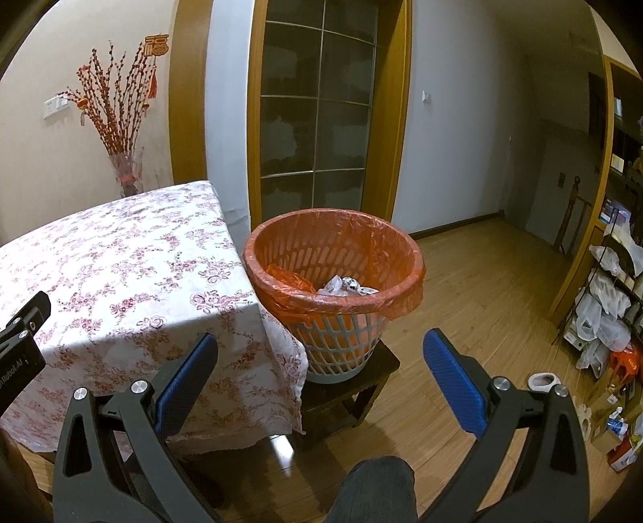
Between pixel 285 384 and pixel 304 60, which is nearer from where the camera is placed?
pixel 285 384

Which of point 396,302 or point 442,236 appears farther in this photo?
point 442,236

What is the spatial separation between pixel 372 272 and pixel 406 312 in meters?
0.198

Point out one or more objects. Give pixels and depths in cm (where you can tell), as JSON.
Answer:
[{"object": "slatted waste basket", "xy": [341, 338], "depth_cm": 34.0}, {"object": "glass door", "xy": [317, 120]}]

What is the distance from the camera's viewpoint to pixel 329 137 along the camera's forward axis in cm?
153.1

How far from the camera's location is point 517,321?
50.33 inches

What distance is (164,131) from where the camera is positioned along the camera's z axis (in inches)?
31.19

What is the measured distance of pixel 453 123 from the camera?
1661mm

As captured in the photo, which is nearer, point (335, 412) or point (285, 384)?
point (285, 384)

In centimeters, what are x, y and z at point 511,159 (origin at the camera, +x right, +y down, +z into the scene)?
(276.7, -147.6, 258.6)

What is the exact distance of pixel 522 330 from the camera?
3.952 ft

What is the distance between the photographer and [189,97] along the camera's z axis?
0.768m

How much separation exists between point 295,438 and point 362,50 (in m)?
2.213

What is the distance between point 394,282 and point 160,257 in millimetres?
392

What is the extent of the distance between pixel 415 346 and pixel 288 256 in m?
0.946

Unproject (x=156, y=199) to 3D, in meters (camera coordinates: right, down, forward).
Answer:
(-0.430, -0.162, 0.531)

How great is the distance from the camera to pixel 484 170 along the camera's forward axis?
7.535 ft

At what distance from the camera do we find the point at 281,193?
1575 millimetres
